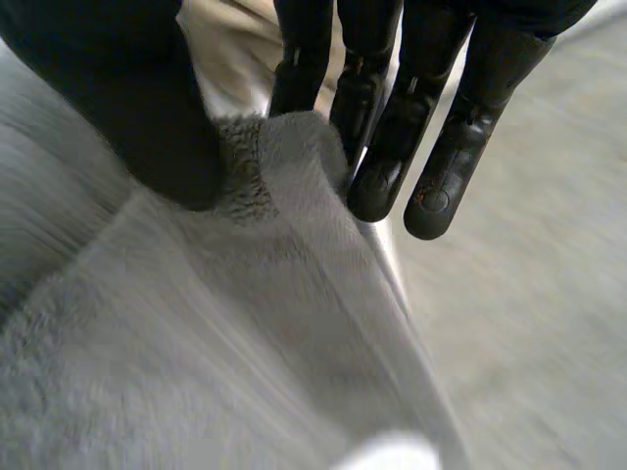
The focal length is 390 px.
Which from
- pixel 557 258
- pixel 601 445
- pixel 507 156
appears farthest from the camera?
pixel 507 156

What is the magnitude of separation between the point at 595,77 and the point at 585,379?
525 millimetres

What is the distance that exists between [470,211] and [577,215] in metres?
0.160

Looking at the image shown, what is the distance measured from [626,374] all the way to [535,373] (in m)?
0.101

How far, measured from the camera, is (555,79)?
72.1 cm

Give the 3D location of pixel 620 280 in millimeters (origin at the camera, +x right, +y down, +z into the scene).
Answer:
(431, 68, 531)

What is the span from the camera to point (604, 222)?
0.573 meters

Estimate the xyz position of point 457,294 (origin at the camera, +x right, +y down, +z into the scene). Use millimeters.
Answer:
(243, 104, 638)

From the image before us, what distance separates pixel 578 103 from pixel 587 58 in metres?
0.106

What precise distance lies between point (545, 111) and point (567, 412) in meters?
0.512

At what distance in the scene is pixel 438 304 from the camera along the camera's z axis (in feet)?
2.119

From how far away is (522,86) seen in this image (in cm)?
75.2

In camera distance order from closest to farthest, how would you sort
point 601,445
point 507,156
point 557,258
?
point 601,445
point 557,258
point 507,156

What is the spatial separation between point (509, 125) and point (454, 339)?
418 millimetres

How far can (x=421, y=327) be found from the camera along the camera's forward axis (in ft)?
2.113

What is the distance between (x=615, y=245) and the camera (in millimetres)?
552

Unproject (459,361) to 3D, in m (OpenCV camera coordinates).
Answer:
(0.230, 0.200, 0.589)

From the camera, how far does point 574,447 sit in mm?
478

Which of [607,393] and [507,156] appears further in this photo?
[507,156]

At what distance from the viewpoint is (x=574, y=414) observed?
49.2 cm

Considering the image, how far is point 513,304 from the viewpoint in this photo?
58.7 centimetres

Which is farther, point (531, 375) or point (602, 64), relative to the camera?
point (602, 64)
